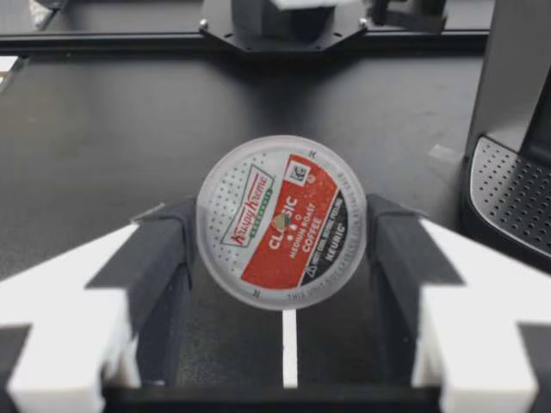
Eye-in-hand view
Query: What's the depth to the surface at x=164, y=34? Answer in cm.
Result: Approximately 66.1 centimeters
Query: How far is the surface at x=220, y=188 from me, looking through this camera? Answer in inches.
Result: Approximately 4.9 inches
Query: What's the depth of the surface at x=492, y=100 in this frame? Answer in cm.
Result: Approximately 45.1 centimeters
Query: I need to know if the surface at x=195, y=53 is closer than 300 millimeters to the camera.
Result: No
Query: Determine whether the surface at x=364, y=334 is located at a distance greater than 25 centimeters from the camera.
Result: Yes
